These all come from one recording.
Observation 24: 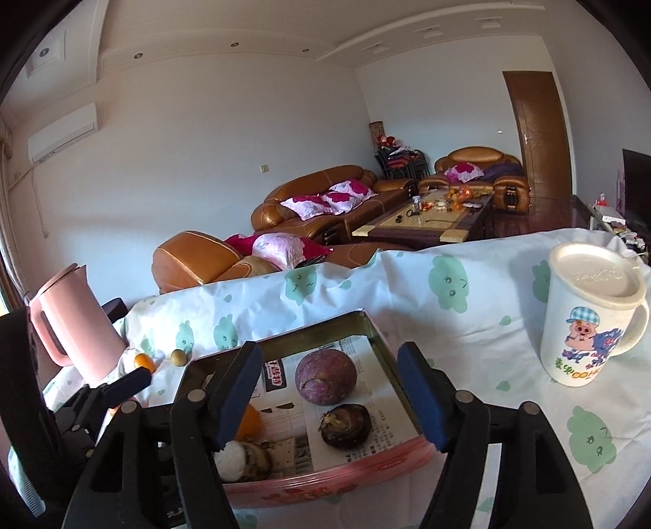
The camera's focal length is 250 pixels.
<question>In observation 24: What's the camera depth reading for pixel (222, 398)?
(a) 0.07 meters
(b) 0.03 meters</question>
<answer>(a) 0.07 meters</answer>
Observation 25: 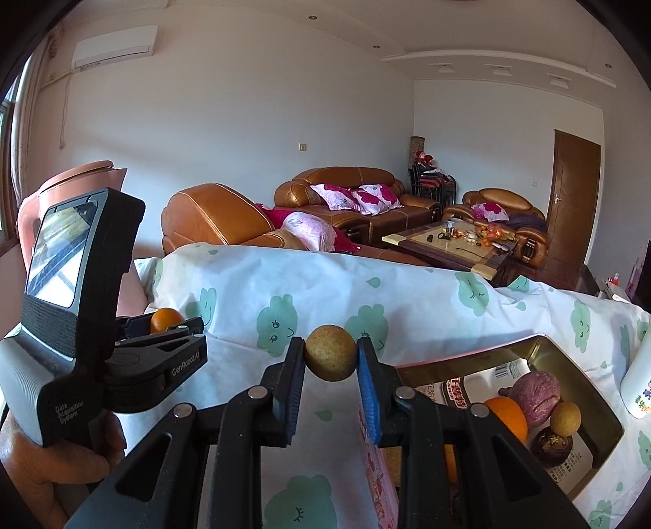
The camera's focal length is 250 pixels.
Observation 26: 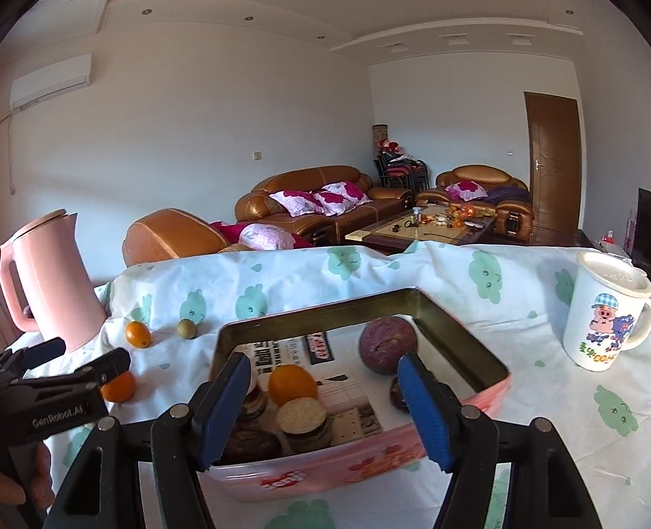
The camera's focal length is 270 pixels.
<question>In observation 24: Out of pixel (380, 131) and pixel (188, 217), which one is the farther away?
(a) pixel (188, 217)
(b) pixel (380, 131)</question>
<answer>(b) pixel (380, 131)</answer>
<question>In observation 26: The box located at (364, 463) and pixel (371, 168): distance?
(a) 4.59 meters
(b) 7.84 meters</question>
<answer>(a) 4.59 meters</answer>
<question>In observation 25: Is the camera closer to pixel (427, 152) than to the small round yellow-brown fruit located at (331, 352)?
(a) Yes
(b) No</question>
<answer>(b) No</answer>
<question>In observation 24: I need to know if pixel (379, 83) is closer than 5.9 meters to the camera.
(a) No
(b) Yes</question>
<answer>(b) Yes</answer>
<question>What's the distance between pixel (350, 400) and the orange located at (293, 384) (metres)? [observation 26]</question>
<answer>0.05 meters</answer>
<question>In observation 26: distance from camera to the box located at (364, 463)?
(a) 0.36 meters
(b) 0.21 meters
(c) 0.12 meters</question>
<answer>(c) 0.12 meters</answer>
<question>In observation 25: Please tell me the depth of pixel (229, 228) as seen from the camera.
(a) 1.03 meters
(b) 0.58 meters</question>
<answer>(a) 1.03 meters</answer>
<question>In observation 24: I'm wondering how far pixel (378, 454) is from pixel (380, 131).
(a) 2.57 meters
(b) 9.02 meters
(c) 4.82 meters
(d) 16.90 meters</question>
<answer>(c) 4.82 meters</answer>
